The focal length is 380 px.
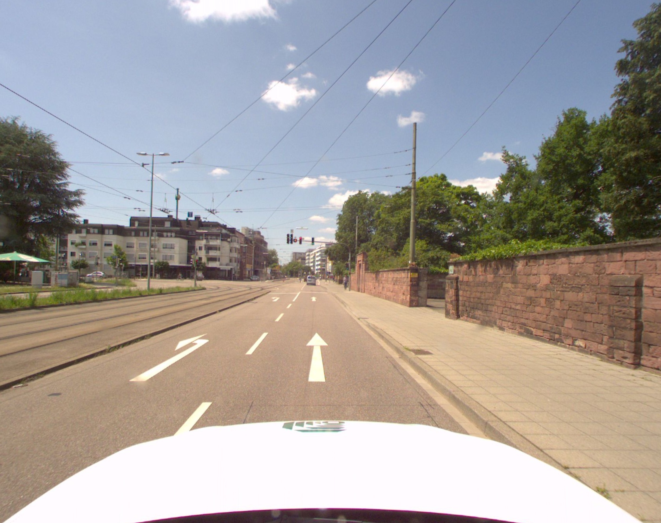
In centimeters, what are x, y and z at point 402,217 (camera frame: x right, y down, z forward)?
(727, -444, 4007)

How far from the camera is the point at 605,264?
6910 millimetres

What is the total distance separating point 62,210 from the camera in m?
47.1

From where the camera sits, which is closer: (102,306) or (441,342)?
(441,342)

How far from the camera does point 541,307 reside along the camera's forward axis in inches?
343

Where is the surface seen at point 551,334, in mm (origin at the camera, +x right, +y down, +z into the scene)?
(4626, 1518, 8291)

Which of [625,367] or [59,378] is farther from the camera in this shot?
[625,367]

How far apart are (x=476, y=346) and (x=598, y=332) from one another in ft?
6.59

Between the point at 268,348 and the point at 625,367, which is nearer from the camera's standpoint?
the point at 625,367

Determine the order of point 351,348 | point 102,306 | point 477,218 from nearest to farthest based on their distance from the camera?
point 351,348
point 102,306
point 477,218

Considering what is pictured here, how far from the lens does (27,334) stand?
29.7ft

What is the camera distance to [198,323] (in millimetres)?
12860

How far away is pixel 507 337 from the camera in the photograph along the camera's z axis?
904 cm

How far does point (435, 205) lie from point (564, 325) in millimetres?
34967

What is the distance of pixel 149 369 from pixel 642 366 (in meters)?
7.73

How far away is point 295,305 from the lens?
814 inches

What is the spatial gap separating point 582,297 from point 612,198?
27.3ft

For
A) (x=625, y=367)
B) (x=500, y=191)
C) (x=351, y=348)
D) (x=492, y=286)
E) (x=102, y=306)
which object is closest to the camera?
(x=625, y=367)

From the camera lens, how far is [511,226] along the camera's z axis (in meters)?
37.7

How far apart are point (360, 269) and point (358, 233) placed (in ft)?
38.7

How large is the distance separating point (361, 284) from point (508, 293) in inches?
1053

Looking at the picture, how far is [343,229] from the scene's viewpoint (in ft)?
182

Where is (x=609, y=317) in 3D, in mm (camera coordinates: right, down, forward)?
(4599, 924, 6585)
